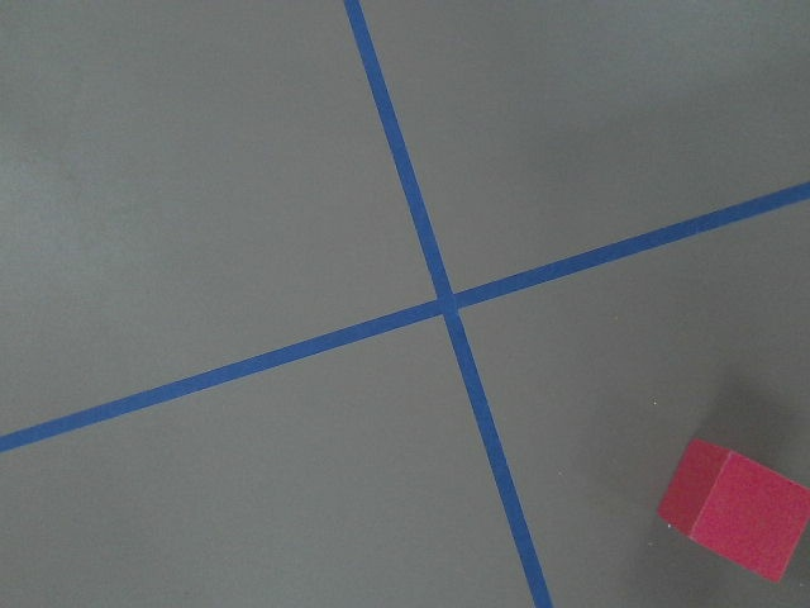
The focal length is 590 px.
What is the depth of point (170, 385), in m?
0.378
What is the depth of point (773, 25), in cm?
37.0
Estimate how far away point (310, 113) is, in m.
0.386
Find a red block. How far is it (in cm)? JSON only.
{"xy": [734, 506], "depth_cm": 30.1}
